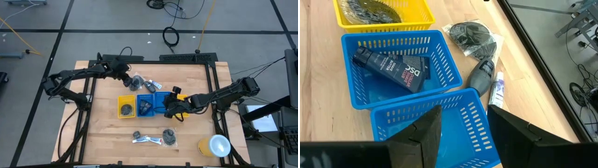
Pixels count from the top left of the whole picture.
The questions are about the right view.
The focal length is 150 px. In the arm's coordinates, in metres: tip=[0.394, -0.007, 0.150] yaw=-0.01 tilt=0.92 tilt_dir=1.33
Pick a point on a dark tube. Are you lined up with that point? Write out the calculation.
Dark tube: at (390, 69)
Going straight down, the gripper lands at: (428, 144)
Gap right in the image ≈ -0.071 m
Gap up in the image ≈ 0.088 m
Image right, in the arm's axes = (cos(yaw), sin(yaw)) = (cos(-0.01), sin(-0.01)) = (1.000, -0.010)
Image up, in the arm's axes = (-sin(yaw), cos(yaw)) = (0.010, 1.000)
Move = gap right × image right + gap up × image up = -0.071 × (1.000, -0.010) + 0.088 × (0.010, 1.000) = (-0.070, 0.089) m
Goal = tip + move = (0.394, -0.007) + (-0.070, 0.089) = (0.324, 0.082) m
Length of the move = √((-0.070)² + 0.089²) = 0.113 m
Lined up (within 0.02 m)? 0.113 ≥ 0.02, so no
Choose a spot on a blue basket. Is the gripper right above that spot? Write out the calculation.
Blue basket: at (439, 60)
Going straight down, the gripper lands at: (428, 144)
Gap right in the image ≈ 0.004 m
Gap up in the image ≈ 0.138 m
Image right, in the arm's axes = (cos(yaw), sin(yaw)) = (cos(-0.01), sin(-0.01)) = (1.000, -0.010)
Image up, in the arm's axes = (-sin(yaw), cos(yaw)) = (0.010, 1.000)
Move = gap right × image right + gap up × image up = 0.004 × (1.000, -0.010) + 0.138 × (0.010, 1.000) = (0.005, 0.138) m
Goal = tip + move = (0.394, -0.007) + (0.005, 0.138) = (0.399, 0.131) m
Length of the move = √(0.005² + 0.138²) = 0.138 m
Lined up (within 0.02 m)? 0.138 ≥ 0.02, so no
